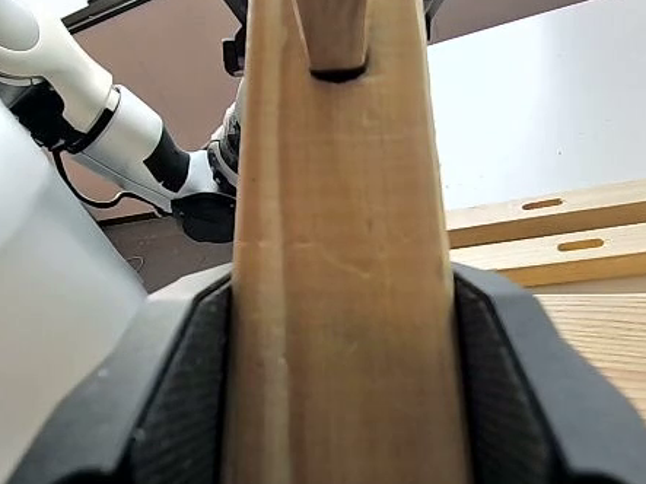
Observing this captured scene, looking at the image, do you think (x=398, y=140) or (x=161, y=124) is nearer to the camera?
(x=398, y=140)

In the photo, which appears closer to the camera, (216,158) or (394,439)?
(394,439)

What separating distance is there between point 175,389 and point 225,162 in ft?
1.172

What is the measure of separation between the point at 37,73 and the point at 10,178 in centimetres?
10.3

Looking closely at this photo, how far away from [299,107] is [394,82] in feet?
0.070

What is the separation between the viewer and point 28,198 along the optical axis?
262 millimetres

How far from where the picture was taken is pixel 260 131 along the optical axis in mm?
96

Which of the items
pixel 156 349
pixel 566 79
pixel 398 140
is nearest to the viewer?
pixel 156 349

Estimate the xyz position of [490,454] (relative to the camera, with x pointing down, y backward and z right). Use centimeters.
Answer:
(3.4, -6.8, 2.7)

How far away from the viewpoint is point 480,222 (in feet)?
1.199

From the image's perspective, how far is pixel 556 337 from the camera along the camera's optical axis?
0.214 ft

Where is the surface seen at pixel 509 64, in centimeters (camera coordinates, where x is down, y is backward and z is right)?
(-25.6, -62.6, 27.0)

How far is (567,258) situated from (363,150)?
0.270 metres

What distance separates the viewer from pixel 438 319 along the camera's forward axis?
0.080 meters

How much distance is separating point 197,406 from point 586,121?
0.510 meters

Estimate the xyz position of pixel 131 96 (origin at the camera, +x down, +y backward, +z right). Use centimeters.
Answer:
(-12.3, -39.3, -16.1)

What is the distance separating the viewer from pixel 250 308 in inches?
3.32

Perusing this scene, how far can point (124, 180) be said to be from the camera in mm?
409

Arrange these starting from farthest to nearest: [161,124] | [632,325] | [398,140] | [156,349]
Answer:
[161,124] > [632,325] > [398,140] > [156,349]

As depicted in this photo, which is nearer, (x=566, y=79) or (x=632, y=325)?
(x=632, y=325)

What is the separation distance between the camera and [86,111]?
1.169 feet

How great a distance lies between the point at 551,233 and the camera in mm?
342

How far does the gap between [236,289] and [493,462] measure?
54mm
